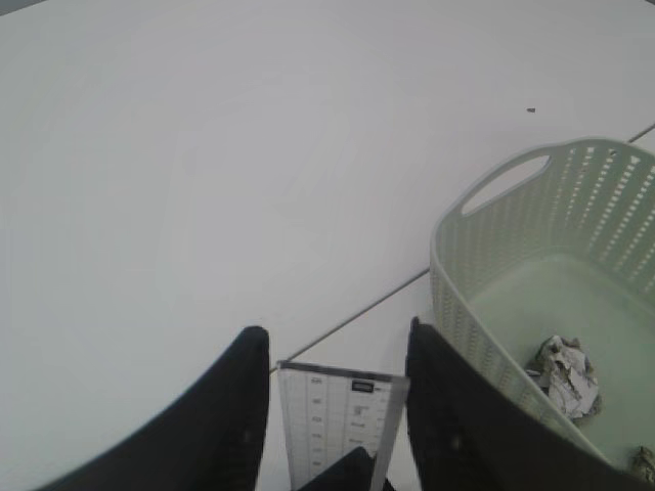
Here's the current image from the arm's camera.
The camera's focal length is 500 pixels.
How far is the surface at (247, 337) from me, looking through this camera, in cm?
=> Estimated at 11.1 cm.
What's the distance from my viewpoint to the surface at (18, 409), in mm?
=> Looks like 310 mm.
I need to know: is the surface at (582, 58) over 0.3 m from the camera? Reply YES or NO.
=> YES
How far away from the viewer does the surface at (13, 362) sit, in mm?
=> About 329 mm.
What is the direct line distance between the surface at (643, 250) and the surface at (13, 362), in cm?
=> approx 40.6 cm
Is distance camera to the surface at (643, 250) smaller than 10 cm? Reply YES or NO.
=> NO
